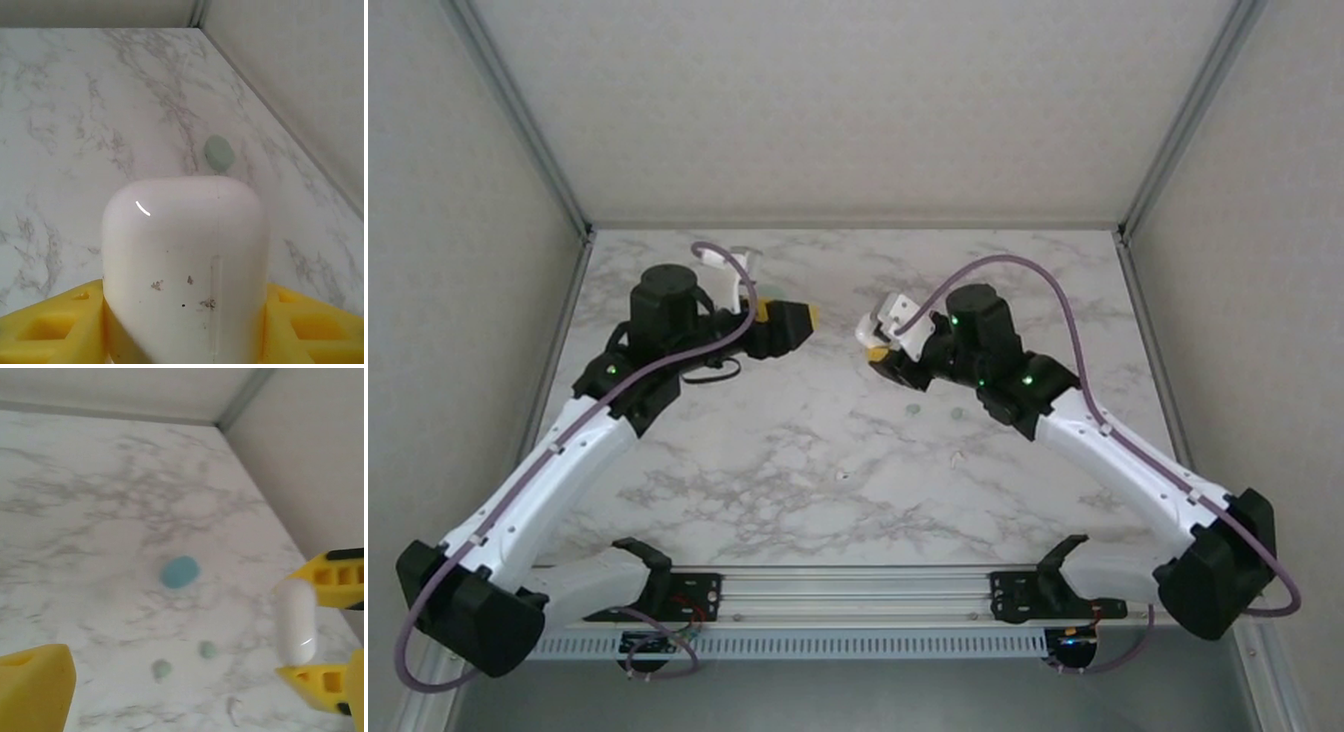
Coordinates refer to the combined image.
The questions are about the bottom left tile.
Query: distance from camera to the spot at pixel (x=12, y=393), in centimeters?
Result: 55.0 cm
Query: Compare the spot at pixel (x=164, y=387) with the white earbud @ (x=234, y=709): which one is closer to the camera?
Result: the white earbud @ (x=234, y=709)
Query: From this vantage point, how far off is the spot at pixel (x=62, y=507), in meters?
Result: 0.481 m
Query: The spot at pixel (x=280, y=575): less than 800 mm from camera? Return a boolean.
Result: true
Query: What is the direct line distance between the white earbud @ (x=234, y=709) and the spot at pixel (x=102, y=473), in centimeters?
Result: 40.3 cm
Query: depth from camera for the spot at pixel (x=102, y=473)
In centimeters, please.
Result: 55.5 cm
